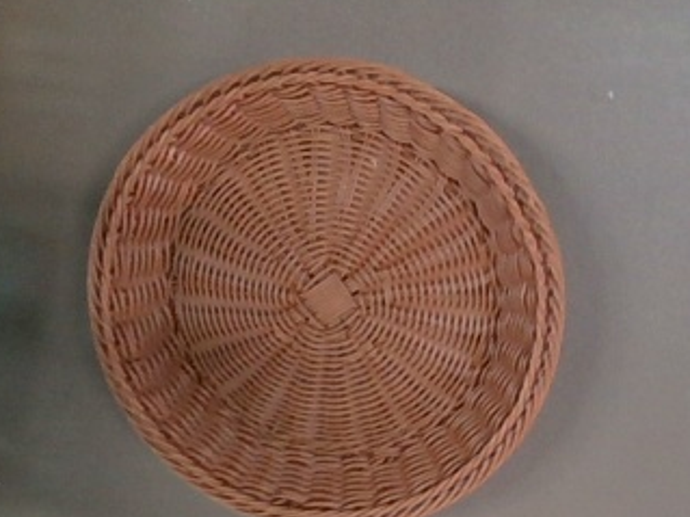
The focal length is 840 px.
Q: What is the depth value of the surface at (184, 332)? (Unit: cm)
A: 57.2 cm
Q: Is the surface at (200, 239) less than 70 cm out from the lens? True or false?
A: True
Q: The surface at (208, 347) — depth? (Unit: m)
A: 0.572 m
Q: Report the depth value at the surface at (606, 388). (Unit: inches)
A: 21.4 in
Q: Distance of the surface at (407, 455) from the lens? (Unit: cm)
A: 54.6 cm
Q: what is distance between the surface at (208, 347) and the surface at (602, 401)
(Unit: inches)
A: 10.5 in
